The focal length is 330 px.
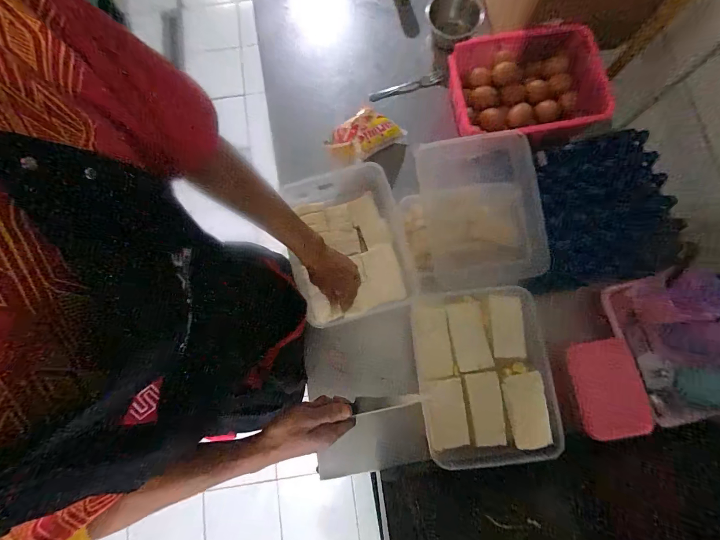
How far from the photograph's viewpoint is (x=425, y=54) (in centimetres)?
78.0

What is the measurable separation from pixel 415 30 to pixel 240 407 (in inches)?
34.26

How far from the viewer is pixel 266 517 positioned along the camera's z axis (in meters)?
1.377

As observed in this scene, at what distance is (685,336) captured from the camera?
1.962 feet

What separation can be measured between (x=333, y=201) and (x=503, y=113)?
0.406 m

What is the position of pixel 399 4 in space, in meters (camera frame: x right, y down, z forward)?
(0.094, -0.635, 0.799)

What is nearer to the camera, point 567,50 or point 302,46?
point 567,50

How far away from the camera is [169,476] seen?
1.286 ft

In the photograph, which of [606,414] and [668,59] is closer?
[606,414]

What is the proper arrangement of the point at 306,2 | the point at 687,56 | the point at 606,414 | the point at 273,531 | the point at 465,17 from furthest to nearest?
1. the point at 273,531
2. the point at 306,2
3. the point at 465,17
4. the point at 687,56
5. the point at 606,414

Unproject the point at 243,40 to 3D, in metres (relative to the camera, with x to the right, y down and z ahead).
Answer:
(-0.613, -1.209, 1.762)

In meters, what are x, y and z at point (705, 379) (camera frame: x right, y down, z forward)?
(0.601, 0.191, 0.583)

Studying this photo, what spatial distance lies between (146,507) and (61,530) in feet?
0.572

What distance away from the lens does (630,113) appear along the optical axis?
0.764m

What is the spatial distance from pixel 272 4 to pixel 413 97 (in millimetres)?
434

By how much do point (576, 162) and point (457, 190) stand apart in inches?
10.60

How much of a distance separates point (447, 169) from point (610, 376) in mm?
474

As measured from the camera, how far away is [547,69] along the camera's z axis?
2.232 feet

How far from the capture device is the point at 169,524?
1.384 metres

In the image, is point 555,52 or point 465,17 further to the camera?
point 465,17

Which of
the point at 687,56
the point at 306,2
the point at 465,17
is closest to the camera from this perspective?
the point at 687,56

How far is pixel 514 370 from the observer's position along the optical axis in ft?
1.930

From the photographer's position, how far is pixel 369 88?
0.787 m
